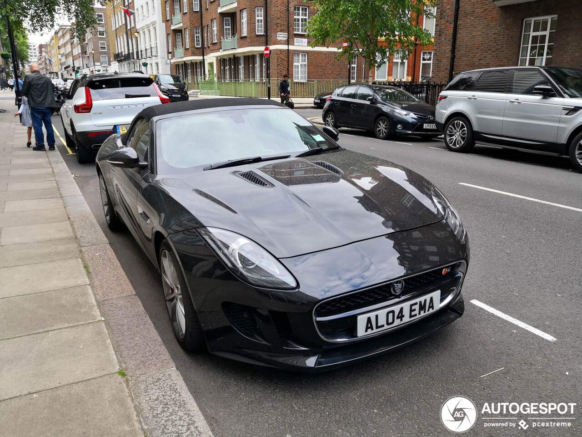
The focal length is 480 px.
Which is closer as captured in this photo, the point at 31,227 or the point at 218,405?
the point at 218,405

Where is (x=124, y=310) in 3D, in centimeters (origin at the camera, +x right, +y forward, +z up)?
(-123, 355, -68)

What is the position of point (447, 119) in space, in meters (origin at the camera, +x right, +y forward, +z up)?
(3.75, 11.50, 2.38)

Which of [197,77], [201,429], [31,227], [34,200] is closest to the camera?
[201,429]

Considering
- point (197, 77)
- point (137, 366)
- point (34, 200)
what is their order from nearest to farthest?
1. point (137, 366)
2. point (34, 200)
3. point (197, 77)

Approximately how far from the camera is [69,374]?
270 centimetres

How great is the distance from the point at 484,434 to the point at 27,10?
2696cm

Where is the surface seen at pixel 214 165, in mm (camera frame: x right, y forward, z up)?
(-575, 3607, 398)

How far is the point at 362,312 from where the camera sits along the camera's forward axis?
7.91 feet

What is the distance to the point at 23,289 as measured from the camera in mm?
3881

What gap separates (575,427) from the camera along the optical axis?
2.24 m

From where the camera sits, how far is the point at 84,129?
9367mm

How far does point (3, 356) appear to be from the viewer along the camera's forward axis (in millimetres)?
2922

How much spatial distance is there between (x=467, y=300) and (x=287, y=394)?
170cm

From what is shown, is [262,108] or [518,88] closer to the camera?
[262,108]

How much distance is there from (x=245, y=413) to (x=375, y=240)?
111 centimetres

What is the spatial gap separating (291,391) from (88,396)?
1056mm

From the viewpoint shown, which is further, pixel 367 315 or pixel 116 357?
pixel 116 357

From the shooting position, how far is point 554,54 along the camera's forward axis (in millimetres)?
15383

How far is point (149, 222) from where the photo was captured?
11.0ft

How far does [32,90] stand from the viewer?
1084cm

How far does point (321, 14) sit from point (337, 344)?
63.8ft

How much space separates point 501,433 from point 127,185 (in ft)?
10.9
